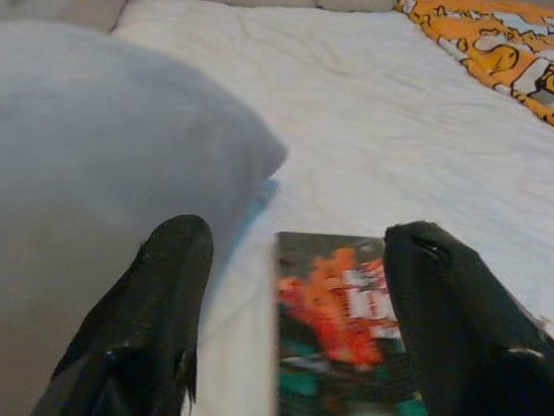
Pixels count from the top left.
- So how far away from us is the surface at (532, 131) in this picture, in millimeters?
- Maybe 618 millimeters.
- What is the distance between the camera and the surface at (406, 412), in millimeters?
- Roughly 245 millimeters.
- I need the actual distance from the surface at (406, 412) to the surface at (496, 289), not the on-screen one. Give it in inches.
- Around 8.3 inches, point to point.
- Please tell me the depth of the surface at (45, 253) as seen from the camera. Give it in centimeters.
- I'd say 13.9 centimeters.
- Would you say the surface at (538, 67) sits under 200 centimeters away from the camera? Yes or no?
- Yes
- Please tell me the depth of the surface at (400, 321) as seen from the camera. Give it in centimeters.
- The surface at (400, 321) sits about 9.3 centimeters away.
